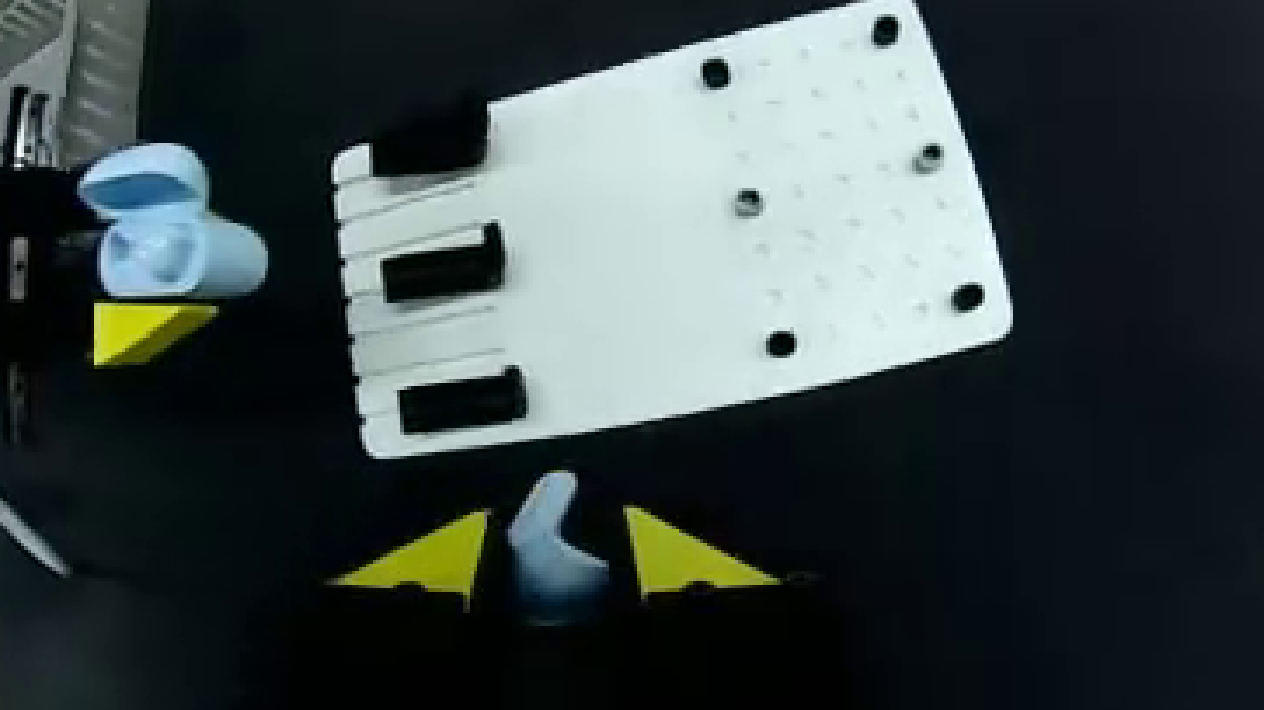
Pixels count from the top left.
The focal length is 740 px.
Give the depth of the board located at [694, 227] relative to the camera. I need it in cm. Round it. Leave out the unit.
31
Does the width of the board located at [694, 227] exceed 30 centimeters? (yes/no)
no
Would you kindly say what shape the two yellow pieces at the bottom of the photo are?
Triangular
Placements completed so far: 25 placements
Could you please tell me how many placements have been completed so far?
25 placements
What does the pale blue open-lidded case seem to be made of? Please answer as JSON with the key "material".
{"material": "plastic"}
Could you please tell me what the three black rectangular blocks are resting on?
The white board
